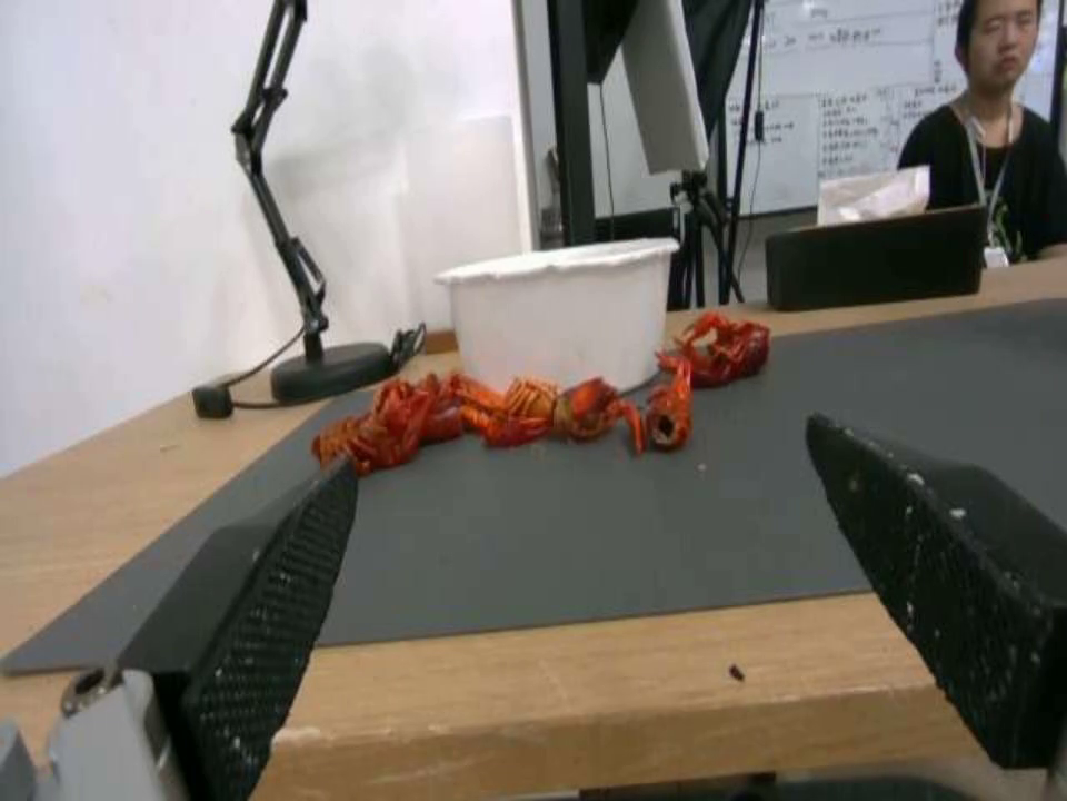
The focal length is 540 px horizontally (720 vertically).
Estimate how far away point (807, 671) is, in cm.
17.5
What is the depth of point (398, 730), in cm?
17.6
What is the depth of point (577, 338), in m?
0.424
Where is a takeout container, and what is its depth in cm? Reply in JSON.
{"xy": [568, 315], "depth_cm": 41.8}
